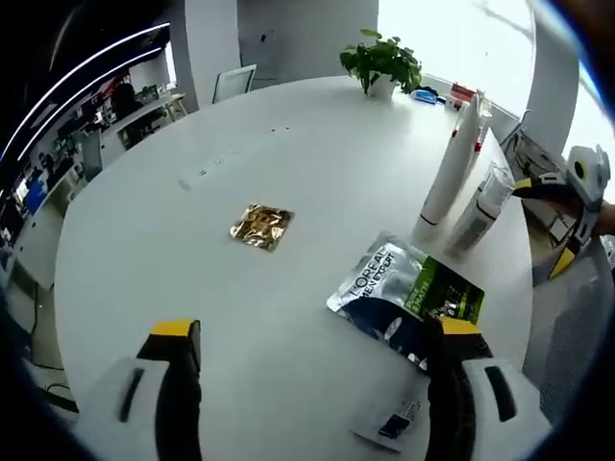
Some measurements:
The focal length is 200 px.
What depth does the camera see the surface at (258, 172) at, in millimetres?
324
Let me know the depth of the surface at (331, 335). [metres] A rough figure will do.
0.16
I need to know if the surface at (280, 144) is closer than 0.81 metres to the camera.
Yes
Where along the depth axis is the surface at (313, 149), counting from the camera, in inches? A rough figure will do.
15
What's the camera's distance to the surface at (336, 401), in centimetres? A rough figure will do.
12
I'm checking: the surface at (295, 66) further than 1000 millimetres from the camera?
Yes
